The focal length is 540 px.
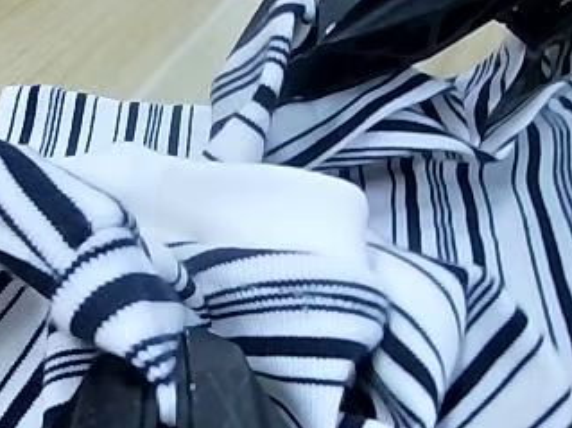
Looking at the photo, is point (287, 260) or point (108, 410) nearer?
point (108, 410)

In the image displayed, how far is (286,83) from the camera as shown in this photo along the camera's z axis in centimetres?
13.4

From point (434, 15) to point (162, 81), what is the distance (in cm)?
12.3

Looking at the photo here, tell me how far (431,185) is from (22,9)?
20.6 centimetres

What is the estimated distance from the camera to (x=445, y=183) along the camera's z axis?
18.8 centimetres

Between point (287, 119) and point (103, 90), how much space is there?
11.0cm

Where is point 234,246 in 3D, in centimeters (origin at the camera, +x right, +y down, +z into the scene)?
(-0.9, 0.5, 9.1)

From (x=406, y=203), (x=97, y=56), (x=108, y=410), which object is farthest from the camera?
(x=97, y=56)

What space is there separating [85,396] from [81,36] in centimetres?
22.0

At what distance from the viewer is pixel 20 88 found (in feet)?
0.69

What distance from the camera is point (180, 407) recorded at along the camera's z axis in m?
0.06

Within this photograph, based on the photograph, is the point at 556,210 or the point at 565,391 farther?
the point at 556,210

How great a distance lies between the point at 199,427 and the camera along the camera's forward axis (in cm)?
5.9

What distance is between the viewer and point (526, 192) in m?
0.19

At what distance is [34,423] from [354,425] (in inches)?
2.54

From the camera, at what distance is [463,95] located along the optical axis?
20.6cm

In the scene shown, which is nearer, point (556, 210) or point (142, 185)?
point (142, 185)

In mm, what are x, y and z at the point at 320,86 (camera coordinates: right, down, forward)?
(7, -29, 140)

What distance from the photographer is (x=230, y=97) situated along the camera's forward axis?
131mm

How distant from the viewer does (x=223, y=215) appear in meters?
0.10

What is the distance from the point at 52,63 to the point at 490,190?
175 millimetres

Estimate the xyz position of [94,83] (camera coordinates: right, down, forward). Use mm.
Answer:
(-77, -52, 221)

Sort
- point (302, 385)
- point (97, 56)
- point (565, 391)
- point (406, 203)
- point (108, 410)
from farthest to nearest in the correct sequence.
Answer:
1. point (97, 56)
2. point (406, 203)
3. point (565, 391)
4. point (302, 385)
5. point (108, 410)
